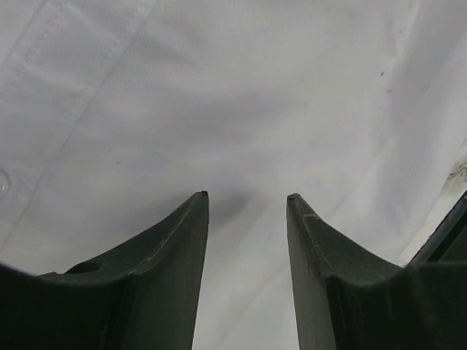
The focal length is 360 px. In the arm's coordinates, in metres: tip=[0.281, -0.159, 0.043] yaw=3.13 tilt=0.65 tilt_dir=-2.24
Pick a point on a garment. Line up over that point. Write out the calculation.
Garment: pixel (151, 68)
Going straight down, the gripper lands at: (227, 179)
Gap right in the picture ~ -0.029 m
Gap up in the picture ~ 0.053 m
Picture right, in the arm's axes = (cos(yaw), sin(yaw)) = (cos(3.13), sin(3.13)) = (-1.000, 0.012)
Picture up, in the arm's axes = (-sin(yaw), cos(yaw)) = (-0.012, -1.000)
Move = gap right * picture right + gap up * picture up = -0.029 * (-1.000, 0.012) + 0.053 * (-0.012, -1.000) = (0.028, -0.053) m
New position = tip + move = (0.281, -0.159) + (0.028, -0.053) = (0.309, -0.212) m
Distance to move = sqrt(0.028**2 + (-0.053)**2) = 0.060 m
Already lined up (within 0.02 m)? 0.060 >= 0.02, so no
